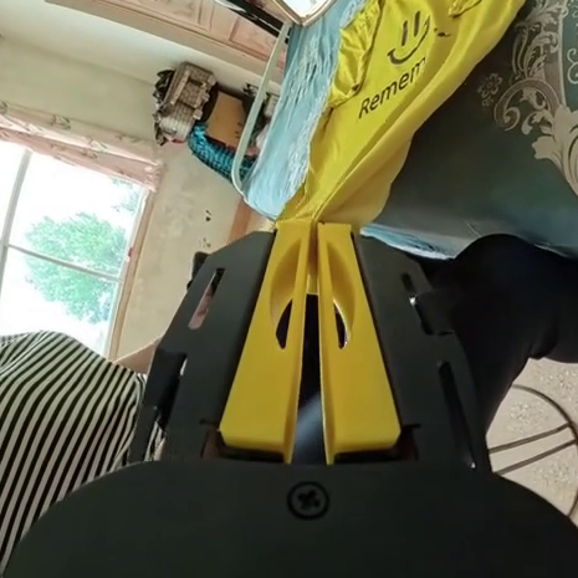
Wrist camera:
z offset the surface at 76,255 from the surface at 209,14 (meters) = 1.78
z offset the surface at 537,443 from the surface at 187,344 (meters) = 0.64
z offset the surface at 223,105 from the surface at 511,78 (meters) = 2.41
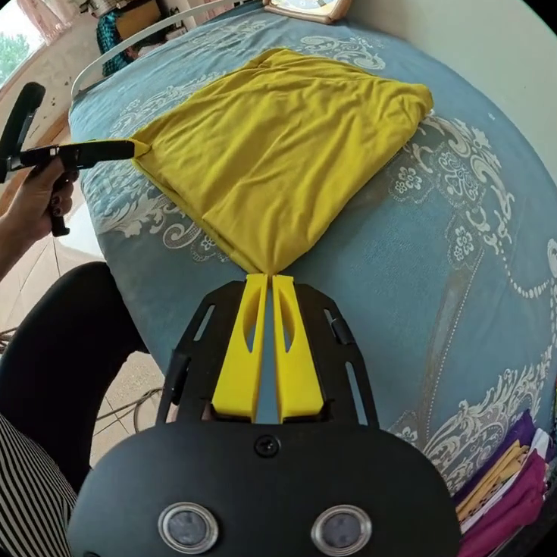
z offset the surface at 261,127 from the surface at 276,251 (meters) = 0.04
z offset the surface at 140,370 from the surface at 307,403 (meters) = 0.69
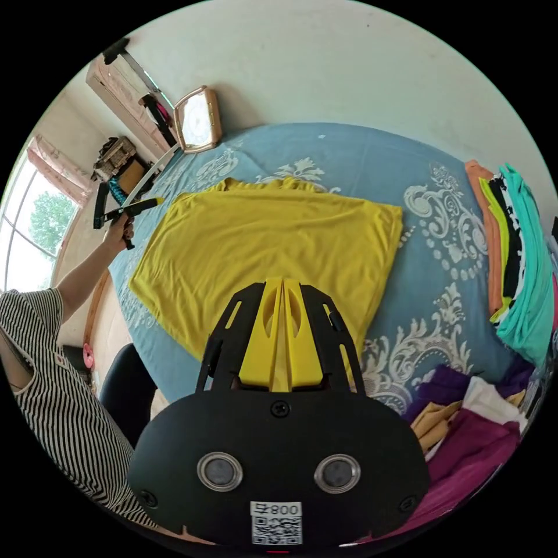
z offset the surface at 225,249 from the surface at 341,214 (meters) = 0.06
